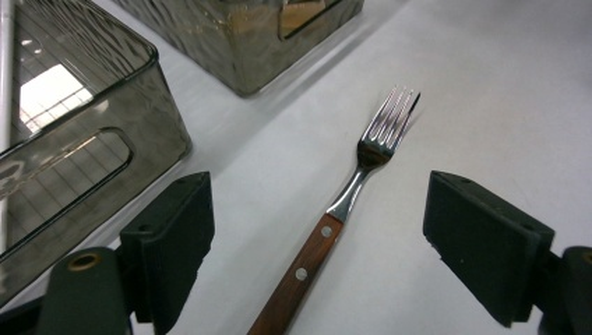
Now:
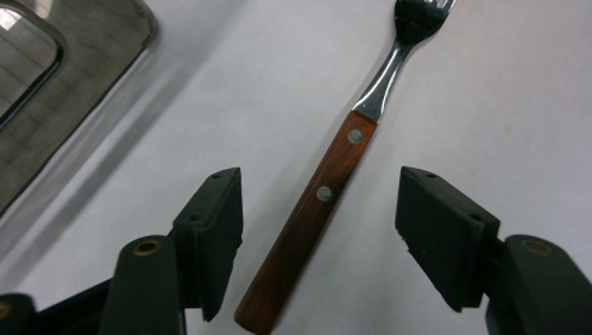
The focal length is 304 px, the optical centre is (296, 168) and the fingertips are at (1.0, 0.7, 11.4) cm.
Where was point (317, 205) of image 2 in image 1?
[295, 284]
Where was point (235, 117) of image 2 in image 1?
[238, 213]
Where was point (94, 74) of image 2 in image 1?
[140, 174]
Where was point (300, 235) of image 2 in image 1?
[280, 308]
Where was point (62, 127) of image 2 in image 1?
[105, 211]
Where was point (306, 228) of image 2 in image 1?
[285, 302]
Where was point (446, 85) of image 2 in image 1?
[395, 199]
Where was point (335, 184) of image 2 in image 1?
[310, 268]
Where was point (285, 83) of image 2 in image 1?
[277, 190]
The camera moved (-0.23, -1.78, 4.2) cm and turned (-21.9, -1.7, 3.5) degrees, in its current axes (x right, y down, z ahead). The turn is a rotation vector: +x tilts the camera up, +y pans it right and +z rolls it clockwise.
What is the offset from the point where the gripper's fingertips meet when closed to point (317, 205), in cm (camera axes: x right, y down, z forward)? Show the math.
In image 1: (295, 284)
Lens distortion: small
Corrected for the turn = (295, 284) rotated by (21.9, 1.7, -3.5) degrees = (307, 162)
Disparity in y = 162 − 205 = -43 px
Pixels from centre = 162 − 168 = -6 px
Depth = (focal length × move down − pixels from centre × move ahead) / disparity = (304 × (-1.78) − (-6) × 4.2) / (-43) = (-541.12 − (-25.2)) / (-43) = -515.92 / (-43) = 12.0 cm
Right of the camera = (x − centre x) × depth / focal length = (317 − 296) × 12.0 / 304 = 0.8 cm
Down from the camera = (y − centre y) × depth / focal length = (205 − 168) × 12.0 / 304 = 1.5 cm
Offset = (right, down, depth) − fingertips = (0.8, 1.5, 12.0) − (1.0, 0.7, 11.4) = (-0.2, 0.8, 0.6) cm
Would the fingertips close on that exact spot? yes
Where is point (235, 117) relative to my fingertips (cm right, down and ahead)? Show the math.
In image 1: (238, 213)
Lens distortion: small
Corrected for the turn = (238, 213) rotated by (21.9, 1.7, -3.5) degrees = (246, 99)
Disparity in y = 99 − 117 = -18 px
Pixels from centre = 99 − 168 = -69 px
Depth = (focal length × move down − pixels from centre × move ahead) / disparity = (304 × (-1.78) − (-69) × 4.2) / (-18) = (-541.12 − (-289.8)) / (-18) = -251.32 / (-18) = 14.0 cm
Right of the camera = (x − centre x) × depth / focal length = (235 − 296) × 14.0 / 304 = -2.8 cm
Down from the camera = (y − centre y) × depth / focal length = (117 − 168) × 14.0 / 304 = -2.3 cm
Offset = (right, down, depth) − fingertips = (-2.8, -2.3, 14.0) − (1.0, 0.7, 11.4) = (-3.8, -3.0, 2.6) cm
Would the fingertips close on that exact spot? no
